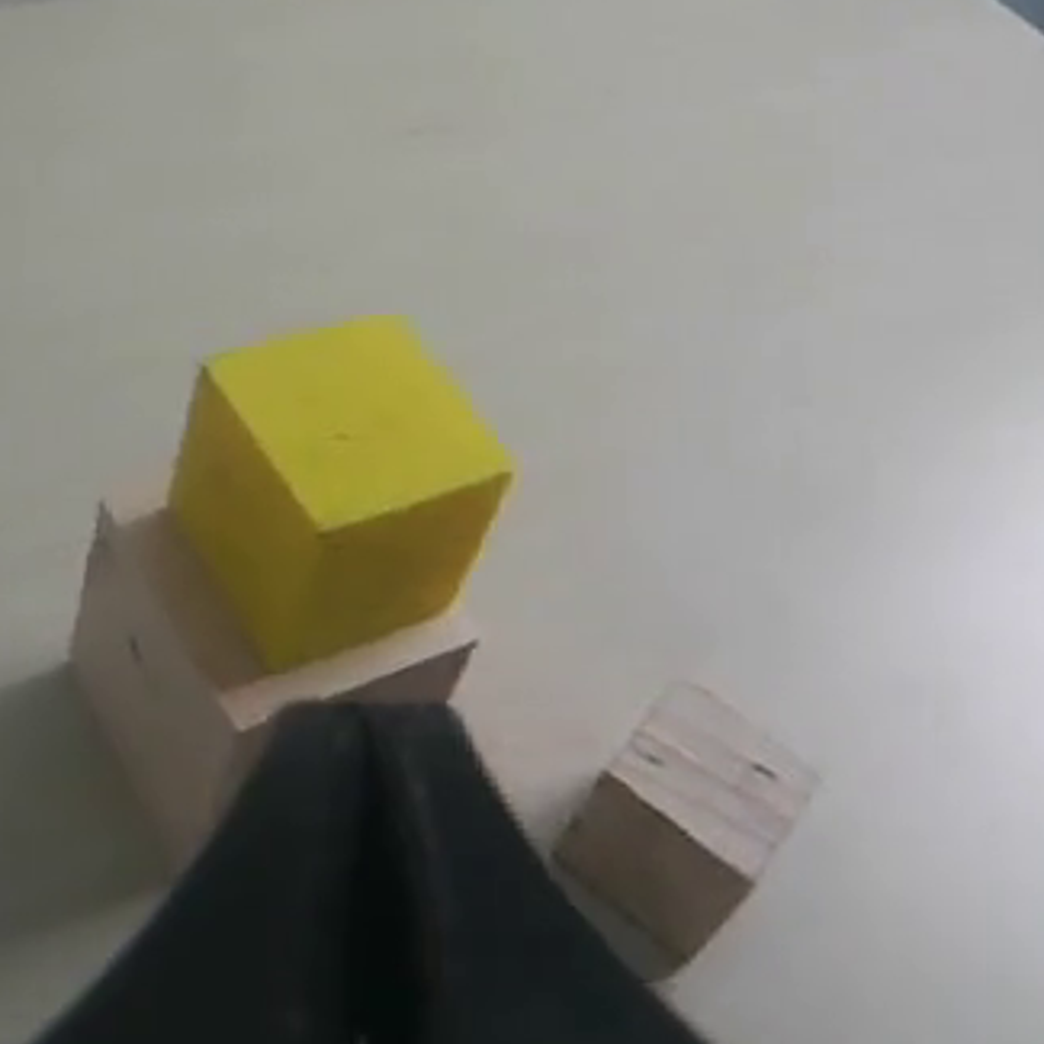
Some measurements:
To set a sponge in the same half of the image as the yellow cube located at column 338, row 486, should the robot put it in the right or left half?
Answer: left
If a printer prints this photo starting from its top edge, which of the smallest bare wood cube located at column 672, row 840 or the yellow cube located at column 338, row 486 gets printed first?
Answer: the yellow cube
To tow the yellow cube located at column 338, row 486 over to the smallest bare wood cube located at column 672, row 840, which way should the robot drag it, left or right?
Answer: right
